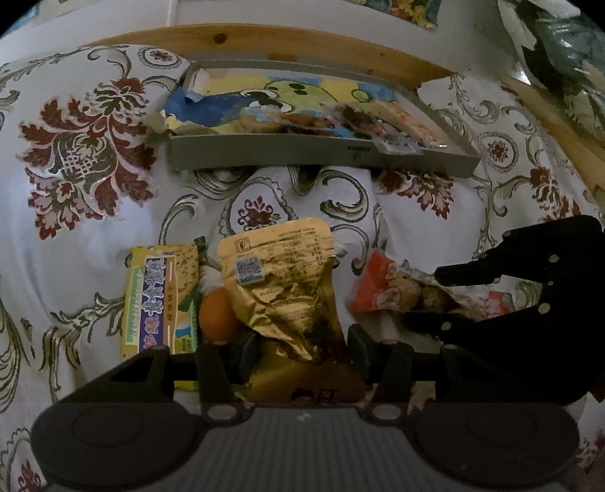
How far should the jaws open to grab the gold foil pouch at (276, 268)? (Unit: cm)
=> Somewhere near 5.3 centimeters.
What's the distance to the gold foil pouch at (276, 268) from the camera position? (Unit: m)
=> Close to 0.143 meters.
